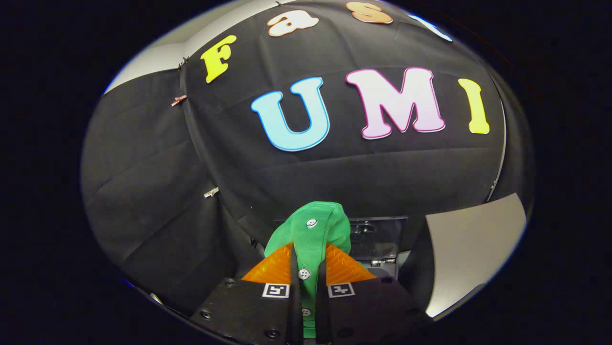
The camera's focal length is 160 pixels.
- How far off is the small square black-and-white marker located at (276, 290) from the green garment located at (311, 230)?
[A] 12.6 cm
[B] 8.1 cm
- [B] 8.1 cm
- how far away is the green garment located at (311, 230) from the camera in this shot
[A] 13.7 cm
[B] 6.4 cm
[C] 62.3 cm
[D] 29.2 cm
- [A] 13.7 cm
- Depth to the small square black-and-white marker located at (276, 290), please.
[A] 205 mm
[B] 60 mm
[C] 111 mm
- [B] 60 mm
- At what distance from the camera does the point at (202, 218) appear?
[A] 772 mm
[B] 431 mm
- [A] 772 mm
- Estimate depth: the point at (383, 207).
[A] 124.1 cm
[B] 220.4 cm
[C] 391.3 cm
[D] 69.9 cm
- [D] 69.9 cm
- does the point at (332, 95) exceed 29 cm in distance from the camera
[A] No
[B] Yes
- [B] Yes
